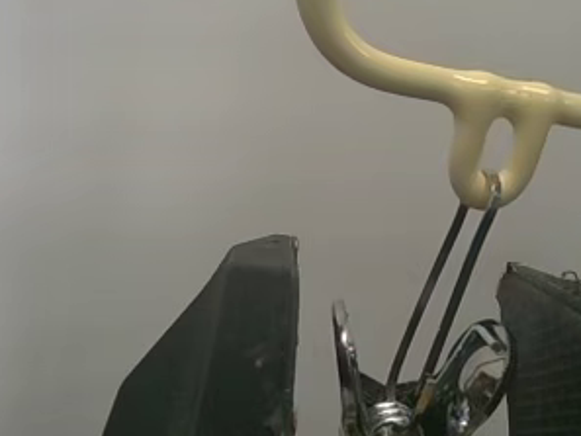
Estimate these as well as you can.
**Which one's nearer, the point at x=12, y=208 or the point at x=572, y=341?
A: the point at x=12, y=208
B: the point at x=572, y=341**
B

